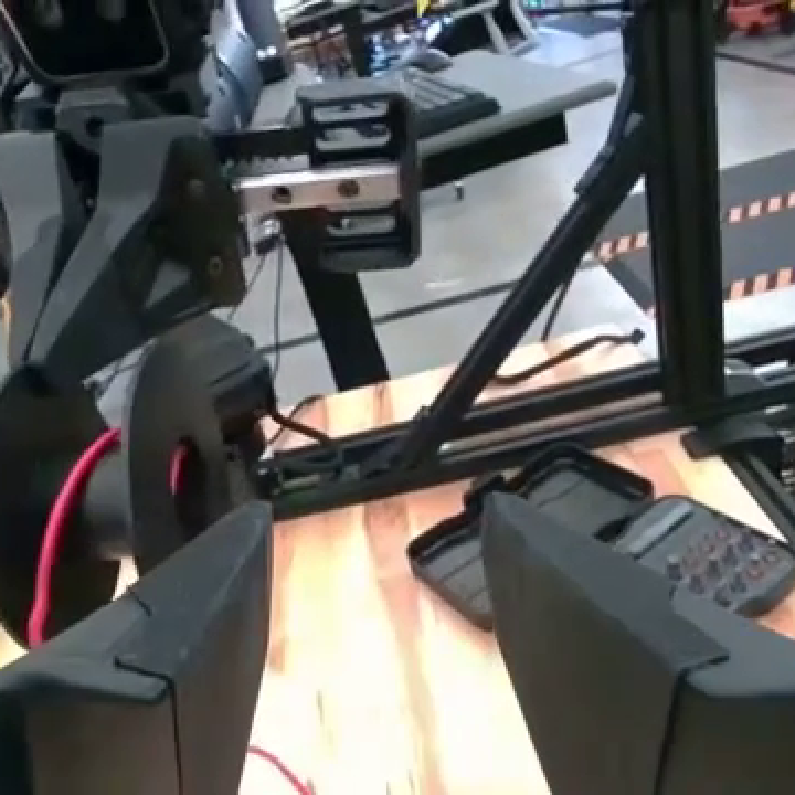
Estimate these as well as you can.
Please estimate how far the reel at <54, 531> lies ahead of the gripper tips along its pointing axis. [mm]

30 millimetres

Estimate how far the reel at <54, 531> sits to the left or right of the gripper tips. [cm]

Left: 6.4 centimetres

